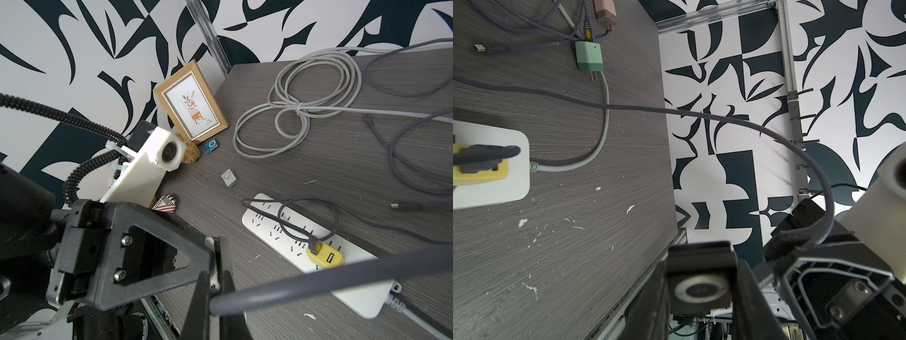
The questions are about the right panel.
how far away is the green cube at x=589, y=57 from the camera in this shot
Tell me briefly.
The z-distance from the camera to the green cube at x=589, y=57 is 367 millimetres.
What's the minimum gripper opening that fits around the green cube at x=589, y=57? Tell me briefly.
Edge to edge, the green cube at x=589, y=57 spans 43 millimetres.
